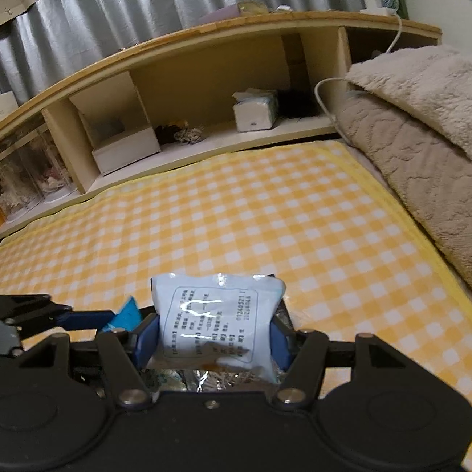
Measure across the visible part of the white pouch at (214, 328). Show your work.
Real size ~ 4.7 cm
Opposite edges: (211, 365), (219, 273)
Size in pixels = sqrt((219 - 211)**2 + (365 - 273)**2) = 92 px
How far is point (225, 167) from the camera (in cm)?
54.9
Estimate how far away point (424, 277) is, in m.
0.27
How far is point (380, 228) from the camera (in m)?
0.34
